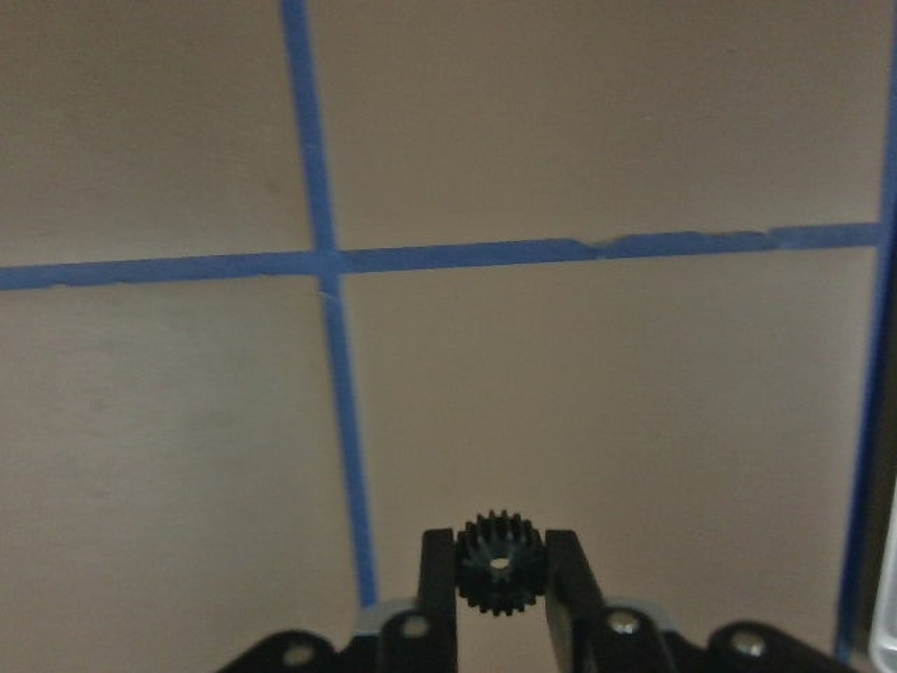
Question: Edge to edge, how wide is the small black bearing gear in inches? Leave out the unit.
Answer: 0.7

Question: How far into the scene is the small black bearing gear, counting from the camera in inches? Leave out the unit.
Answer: 5.6

